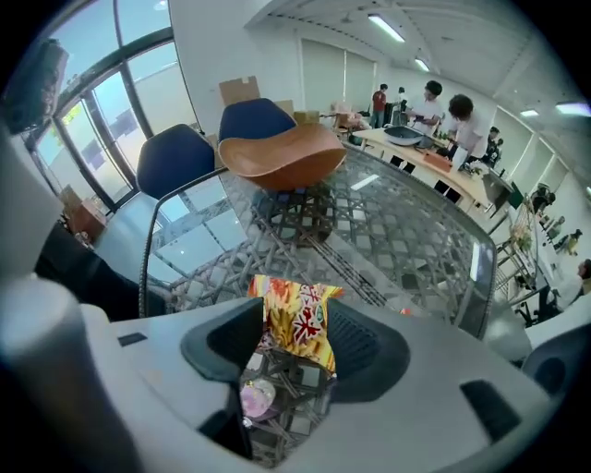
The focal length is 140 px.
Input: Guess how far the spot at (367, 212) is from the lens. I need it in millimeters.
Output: It's 238mm away.
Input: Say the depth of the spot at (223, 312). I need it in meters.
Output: It's roughly 0.066m from the lens.
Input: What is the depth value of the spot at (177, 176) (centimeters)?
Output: Close to 59.9cm.
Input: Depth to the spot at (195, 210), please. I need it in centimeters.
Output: The depth is 27.3cm.
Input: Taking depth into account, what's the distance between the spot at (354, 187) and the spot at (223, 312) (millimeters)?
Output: I get 313mm.
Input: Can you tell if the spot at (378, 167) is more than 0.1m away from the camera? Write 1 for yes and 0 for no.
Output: 1
